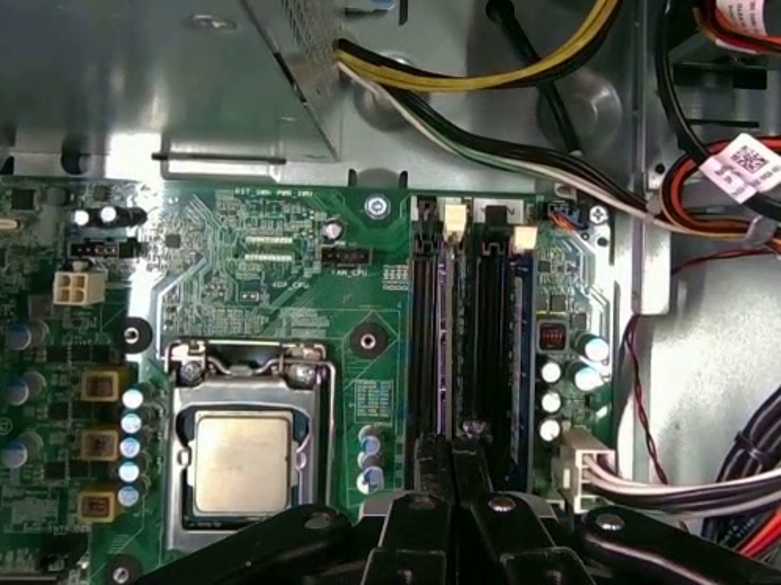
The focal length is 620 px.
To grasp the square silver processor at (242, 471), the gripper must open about 0.03 metres.
